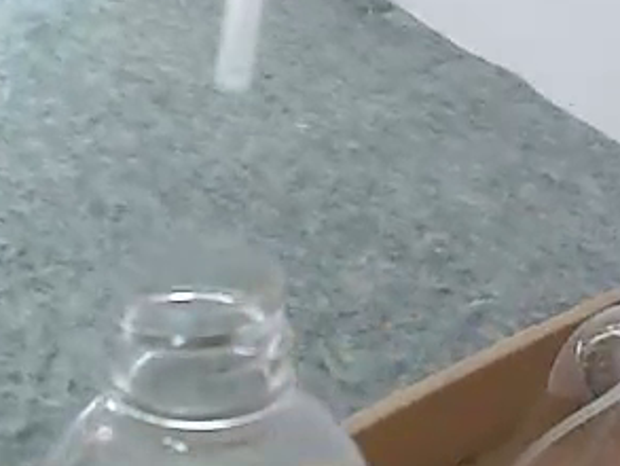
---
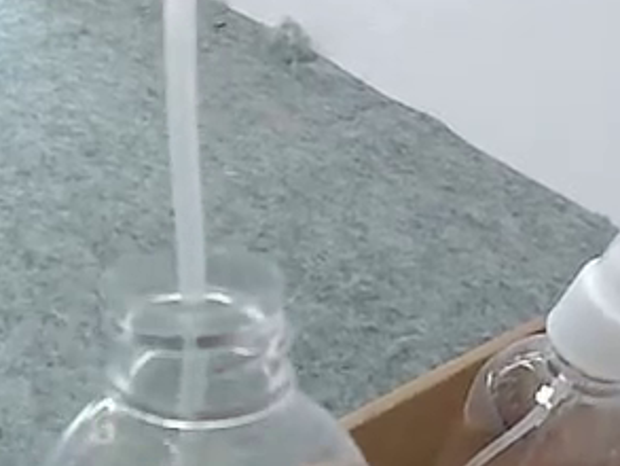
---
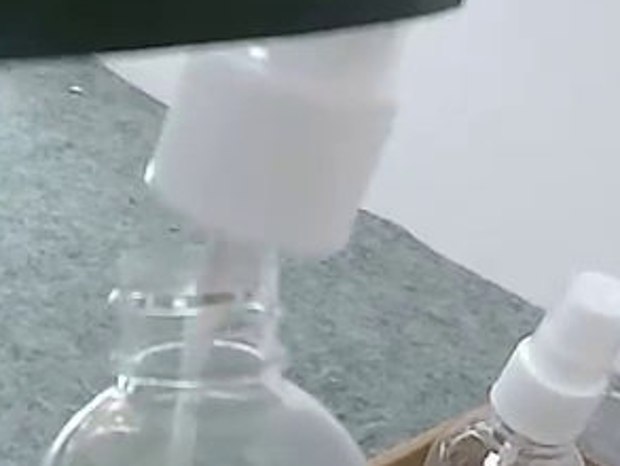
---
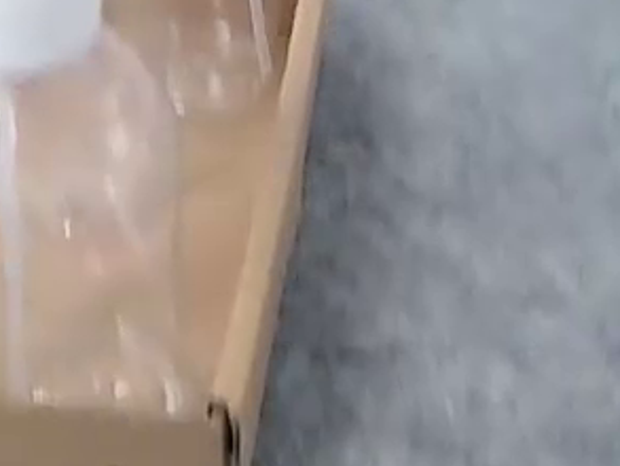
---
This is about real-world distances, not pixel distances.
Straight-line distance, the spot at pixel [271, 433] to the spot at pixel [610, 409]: seven centimetres.
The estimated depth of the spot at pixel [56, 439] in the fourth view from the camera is seventeen centimetres.
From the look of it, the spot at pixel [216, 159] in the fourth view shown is twenty-five centimetres from the camera.
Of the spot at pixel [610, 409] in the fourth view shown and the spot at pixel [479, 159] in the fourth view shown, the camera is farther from the spot at pixel [479, 159] in the fourth view shown.
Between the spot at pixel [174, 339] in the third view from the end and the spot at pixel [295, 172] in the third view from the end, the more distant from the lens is the spot at pixel [295, 172] in the third view from the end.
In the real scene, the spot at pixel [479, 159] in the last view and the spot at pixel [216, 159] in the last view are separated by seven centimetres, point to point.
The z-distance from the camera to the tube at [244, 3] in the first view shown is fifty-two centimetres.
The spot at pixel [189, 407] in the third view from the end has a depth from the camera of eleven centimetres.
